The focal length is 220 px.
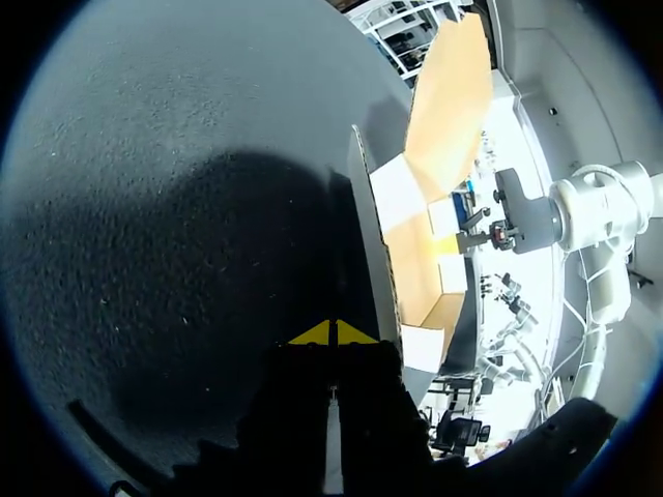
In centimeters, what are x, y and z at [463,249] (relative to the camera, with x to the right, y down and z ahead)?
(17.0, 0.8, 25.0)

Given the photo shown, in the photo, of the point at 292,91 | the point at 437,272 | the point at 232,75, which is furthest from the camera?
the point at 437,272

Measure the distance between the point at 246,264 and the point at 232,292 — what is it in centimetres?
1.2

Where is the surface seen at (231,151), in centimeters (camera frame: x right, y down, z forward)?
(-4.2, -3.8, 7.8)

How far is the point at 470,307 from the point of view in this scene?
40.60 inches

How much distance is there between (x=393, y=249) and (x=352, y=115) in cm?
12.2

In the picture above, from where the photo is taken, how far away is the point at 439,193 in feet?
0.841

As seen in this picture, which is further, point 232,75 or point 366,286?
point 366,286

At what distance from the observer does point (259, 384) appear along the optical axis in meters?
0.069

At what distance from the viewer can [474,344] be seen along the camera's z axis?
3.311ft

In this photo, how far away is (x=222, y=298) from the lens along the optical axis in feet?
0.221

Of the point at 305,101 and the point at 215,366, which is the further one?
the point at 305,101

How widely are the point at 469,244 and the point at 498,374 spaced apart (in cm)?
170.2

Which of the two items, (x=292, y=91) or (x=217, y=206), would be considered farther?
(x=292, y=91)

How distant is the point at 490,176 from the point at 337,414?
17.174 feet

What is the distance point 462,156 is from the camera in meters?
0.237

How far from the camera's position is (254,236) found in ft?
0.270

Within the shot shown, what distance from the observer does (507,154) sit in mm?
3422

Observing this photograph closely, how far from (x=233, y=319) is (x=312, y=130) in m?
0.112

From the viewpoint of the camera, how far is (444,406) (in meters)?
3.418

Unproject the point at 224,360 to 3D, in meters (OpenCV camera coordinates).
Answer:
(-0.039, 0.042, 0.062)

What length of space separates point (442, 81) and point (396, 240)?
0.455 ft

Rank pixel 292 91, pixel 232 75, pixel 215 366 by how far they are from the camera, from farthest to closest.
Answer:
pixel 292 91, pixel 232 75, pixel 215 366
